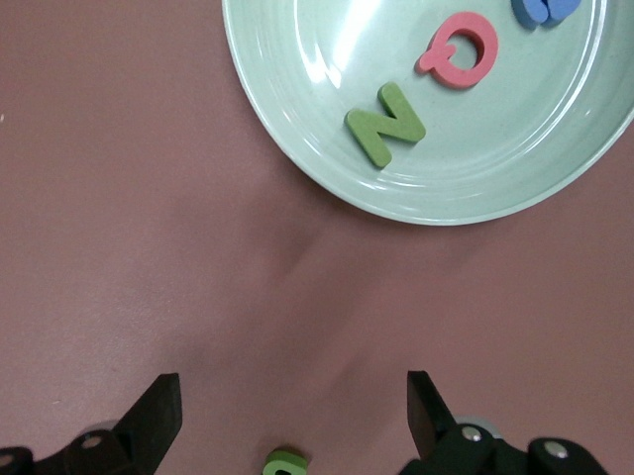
**Tell me the distance between the surface at (20, 166) and the pale green plate at (296, 128).**
Straight line: 5.7in.

**Estimate the distance from the camera to the surface at (441, 391).**
9.1in, roughly.

**How much distance lies between the surface at (158, 231) and the surface at (27, 351), point to point?**
Straight line: 4.1in.

**Give me the direct distance from the surface at (162, 136) to the surface at (547, 62).**
Just about 7.7in.

**What depth would a depth sensor at the camera report for the pale green plate at (296, 128)?**
Looks like 7.0in.

**How far back from the lens is the surface at (27, 351)?**
Somewhere near 8.4in.

**Quick check: how far is the surface at (330, 158) from the surface at (441, 391)?**
approx 6.1in

